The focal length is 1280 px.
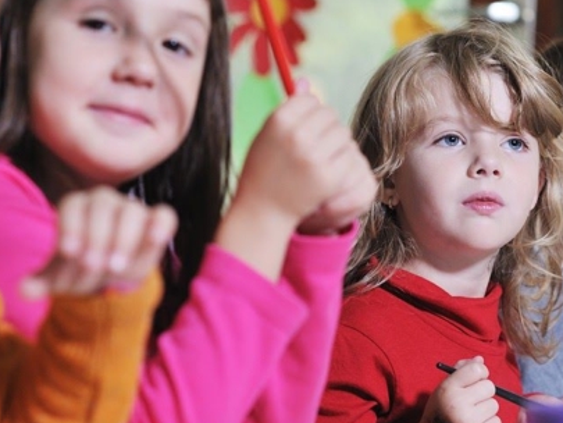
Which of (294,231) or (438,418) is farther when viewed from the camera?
(438,418)

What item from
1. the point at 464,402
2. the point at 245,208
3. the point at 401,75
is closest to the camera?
the point at 245,208

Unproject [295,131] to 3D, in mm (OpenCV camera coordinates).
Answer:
(9, -50, 792)

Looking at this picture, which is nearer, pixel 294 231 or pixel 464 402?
pixel 294 231

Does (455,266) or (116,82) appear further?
(455,266)

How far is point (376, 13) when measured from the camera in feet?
8.99

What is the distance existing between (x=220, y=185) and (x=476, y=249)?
39 centimetres

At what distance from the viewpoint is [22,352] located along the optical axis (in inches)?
28.8

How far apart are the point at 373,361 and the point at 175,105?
451mm

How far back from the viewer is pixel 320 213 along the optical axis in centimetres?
83

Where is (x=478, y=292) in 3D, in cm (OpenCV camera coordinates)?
(21, 9, 136)

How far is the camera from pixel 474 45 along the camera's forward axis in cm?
132

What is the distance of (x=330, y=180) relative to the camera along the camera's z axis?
79 centimetres

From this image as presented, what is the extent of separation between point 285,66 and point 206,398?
0.24 m

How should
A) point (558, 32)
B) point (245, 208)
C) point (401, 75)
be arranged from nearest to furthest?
1. point (245, 208)
2. point (401, 75)
3. point (558, 32)

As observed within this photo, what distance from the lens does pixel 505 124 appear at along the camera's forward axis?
1.28 meters

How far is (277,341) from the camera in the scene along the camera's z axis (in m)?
0.76

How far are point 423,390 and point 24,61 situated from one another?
558 mm

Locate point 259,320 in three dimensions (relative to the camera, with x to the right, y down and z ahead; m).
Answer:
(-0.01, 0.06, 0.75)

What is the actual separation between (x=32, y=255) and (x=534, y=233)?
769 millimetres

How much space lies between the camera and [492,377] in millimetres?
1314

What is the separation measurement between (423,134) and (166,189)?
0.39m

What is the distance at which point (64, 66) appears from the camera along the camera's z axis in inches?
32.5
